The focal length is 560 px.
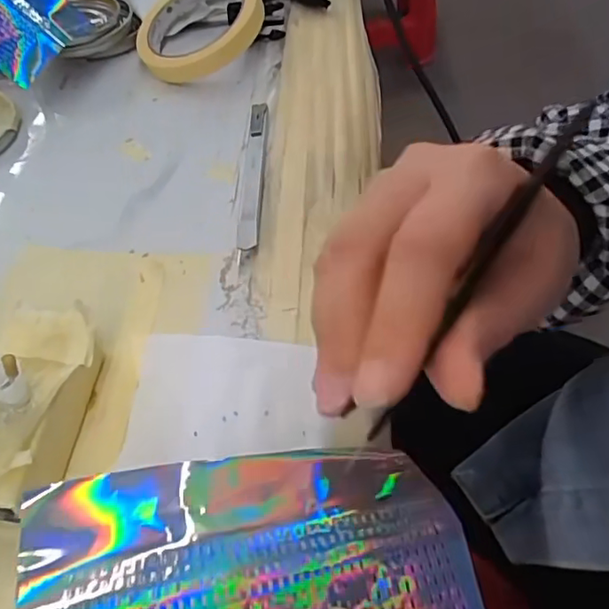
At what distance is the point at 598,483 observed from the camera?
0.287m

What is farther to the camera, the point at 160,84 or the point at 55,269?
the point at 160,84

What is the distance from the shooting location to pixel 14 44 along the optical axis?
1.123 feet

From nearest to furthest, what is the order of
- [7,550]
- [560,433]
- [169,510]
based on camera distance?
[169,510] → [7,550] → [560,433]

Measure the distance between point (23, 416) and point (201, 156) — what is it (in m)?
0.194

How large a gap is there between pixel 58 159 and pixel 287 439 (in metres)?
0.234

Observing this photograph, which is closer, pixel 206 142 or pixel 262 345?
pixel 262 345

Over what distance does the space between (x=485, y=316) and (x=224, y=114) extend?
0.261 metres

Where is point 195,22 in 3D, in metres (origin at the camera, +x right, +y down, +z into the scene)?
(-0.090, -0.230, 0.428)

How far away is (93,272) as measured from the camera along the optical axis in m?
0.288

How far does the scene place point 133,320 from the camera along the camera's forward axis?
27.2 centimetres

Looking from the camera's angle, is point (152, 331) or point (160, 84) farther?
point (160, 84)

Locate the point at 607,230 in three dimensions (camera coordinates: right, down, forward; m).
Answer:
(0.120, -0.031, 0.233)

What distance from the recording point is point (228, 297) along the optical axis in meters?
0.280

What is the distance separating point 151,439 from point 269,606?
10.1 cm

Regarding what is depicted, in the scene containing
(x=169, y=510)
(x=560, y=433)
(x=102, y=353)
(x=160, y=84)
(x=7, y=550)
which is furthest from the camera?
(x=160, y=84)

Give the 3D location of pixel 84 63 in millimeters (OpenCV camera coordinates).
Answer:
(-171, -187, 403)

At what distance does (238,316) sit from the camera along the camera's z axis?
0.274m

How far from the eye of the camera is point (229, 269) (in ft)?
0.953

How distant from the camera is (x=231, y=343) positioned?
0.868 ft

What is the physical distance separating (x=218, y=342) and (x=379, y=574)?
12.7 centimetres

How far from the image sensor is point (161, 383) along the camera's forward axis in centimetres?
25.3
